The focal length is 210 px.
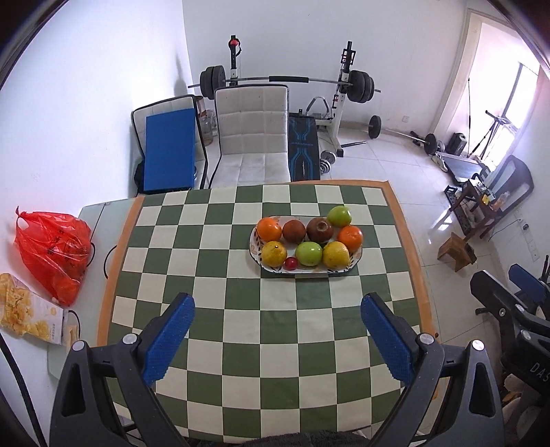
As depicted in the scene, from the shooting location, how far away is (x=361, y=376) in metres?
0.351

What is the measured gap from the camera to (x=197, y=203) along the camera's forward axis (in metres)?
0.591

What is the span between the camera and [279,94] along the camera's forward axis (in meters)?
0.914

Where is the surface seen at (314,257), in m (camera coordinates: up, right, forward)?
(-0.052, 0.083, 0.453)

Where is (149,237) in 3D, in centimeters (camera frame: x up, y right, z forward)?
(-1.0, -36.6, 52.6)

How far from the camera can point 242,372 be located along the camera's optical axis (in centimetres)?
36.0

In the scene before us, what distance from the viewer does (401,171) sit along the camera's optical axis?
5.989ft

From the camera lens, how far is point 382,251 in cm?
51.6

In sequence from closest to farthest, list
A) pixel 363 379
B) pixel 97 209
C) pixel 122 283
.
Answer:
pixel 363 379
pixel 122 283
pixel 97 209

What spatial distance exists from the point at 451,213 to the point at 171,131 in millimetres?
2410

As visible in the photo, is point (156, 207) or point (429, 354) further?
point (156, 207)

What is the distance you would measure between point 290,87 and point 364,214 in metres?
1.871

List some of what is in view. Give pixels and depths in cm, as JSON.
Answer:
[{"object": "checkered table", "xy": [241, 330], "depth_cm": 41.0}]

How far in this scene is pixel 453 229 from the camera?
1.454 metres

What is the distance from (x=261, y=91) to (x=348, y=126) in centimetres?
170.1

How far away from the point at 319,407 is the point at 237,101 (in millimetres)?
1258

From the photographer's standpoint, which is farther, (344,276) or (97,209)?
(97,209)

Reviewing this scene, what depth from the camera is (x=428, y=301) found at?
43.2 centimetres
